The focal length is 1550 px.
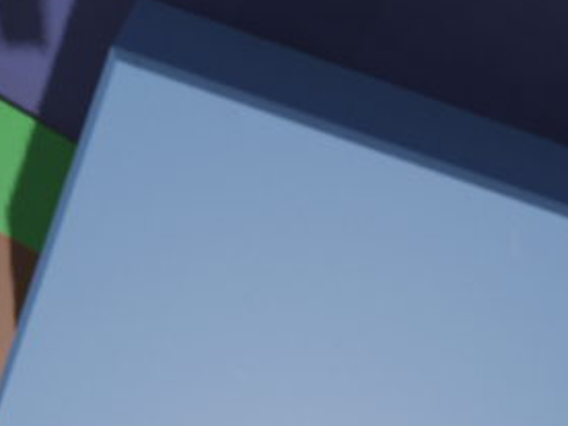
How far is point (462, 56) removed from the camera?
0.472 ft

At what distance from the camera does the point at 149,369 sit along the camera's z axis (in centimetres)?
13.0

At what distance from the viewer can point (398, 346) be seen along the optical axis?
0.129 m

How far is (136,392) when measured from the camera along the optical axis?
0.430 ft

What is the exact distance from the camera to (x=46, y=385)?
131 mm

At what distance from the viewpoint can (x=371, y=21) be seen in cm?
14.3
